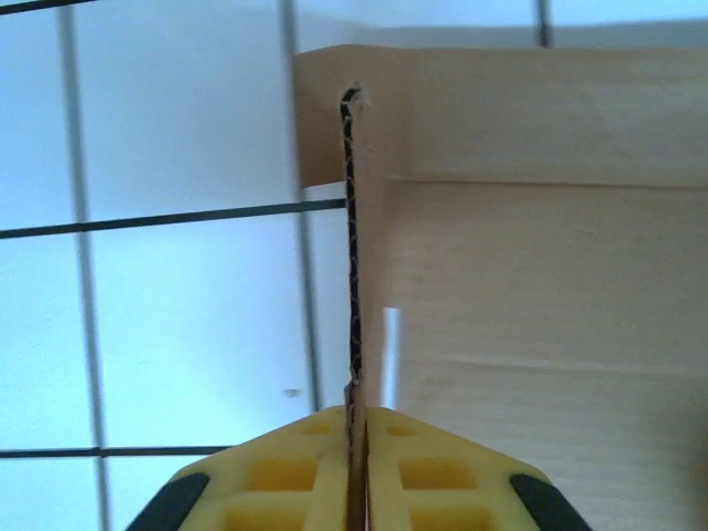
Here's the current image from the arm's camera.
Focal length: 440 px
Input: I'm trying to figure out how much farther back the spot at (125, 476) is than the spot at (544, 37). Any idea?
Output: ~2.6 cm
Input: Tell me if the spot at (149, 424) is beyond 50 cm from the camera. Yes or no?
Output: No
Input: depth of the spot at (627, 445)
Output: ~16.7 cm
Input: how far away is the spot at (101, 245) from the camera in this shot
Output: ~19.2 cm
Input: What's the camera-distance offset of the spot at (27, 318) beyond the spot at (482, 475)?
Output: ~13.3 cm
